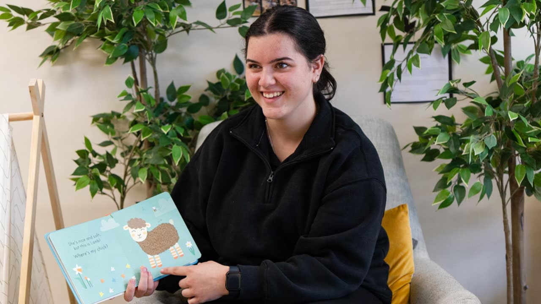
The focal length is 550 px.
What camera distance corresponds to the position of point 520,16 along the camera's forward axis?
5.07ft

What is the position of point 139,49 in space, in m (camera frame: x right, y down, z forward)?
(-0.52, -0.41, 2.16)

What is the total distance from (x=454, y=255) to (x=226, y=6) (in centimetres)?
143

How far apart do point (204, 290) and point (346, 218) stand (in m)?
0.40

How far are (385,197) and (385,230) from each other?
0.79ft

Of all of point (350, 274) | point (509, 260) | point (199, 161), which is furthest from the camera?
point (509, 260)

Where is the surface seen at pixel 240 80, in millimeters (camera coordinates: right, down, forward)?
(-123, -289, 2211)

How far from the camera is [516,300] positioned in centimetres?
200

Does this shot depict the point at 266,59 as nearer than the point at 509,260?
Yes

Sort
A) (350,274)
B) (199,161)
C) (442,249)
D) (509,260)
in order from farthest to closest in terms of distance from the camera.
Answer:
(442,249) > (509,260) > (199,161) > (350,274)

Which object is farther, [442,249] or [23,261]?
[442,249]

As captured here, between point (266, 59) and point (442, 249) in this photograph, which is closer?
point (266, 59)

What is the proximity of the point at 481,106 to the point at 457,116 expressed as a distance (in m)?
0.30

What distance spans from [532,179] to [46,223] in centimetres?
192

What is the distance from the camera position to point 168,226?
149 cm

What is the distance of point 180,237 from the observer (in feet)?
4.88

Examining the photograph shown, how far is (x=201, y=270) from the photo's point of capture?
1.41m

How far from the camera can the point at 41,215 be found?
7.74 feet

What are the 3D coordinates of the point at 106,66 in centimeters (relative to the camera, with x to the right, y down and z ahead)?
(-68, -36, 227)

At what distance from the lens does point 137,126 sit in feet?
6.68

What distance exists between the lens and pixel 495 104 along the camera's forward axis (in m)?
2.01

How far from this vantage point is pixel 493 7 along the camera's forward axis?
1.56 m

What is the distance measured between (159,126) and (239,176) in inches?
25.1
